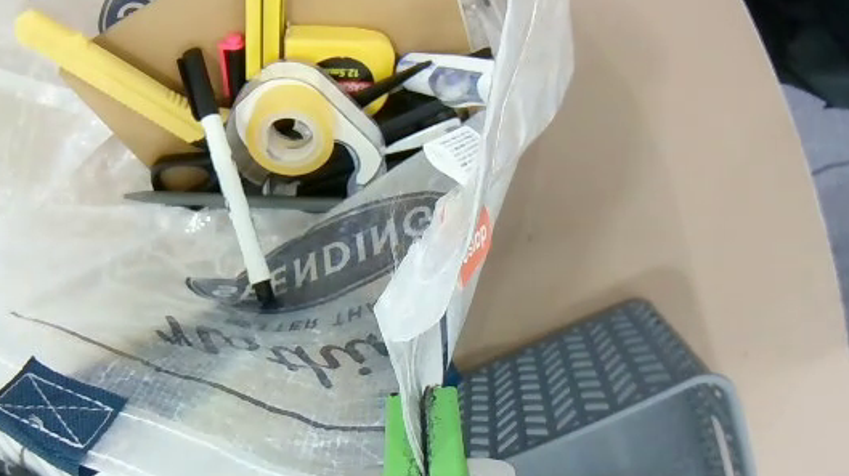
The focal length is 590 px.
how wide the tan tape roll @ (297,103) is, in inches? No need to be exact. Somewhere near 2 in.
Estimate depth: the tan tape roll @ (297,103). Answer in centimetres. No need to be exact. It's 29 cm away.
